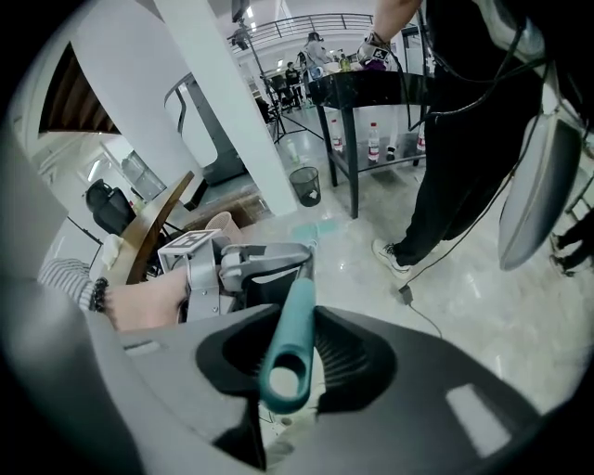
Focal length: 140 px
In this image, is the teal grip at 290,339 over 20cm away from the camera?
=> No
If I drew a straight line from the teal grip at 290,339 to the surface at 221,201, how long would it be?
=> Approx. 129.8cm
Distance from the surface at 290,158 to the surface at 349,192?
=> Approx. 60.7cm
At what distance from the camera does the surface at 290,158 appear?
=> Approx. 115.1cm
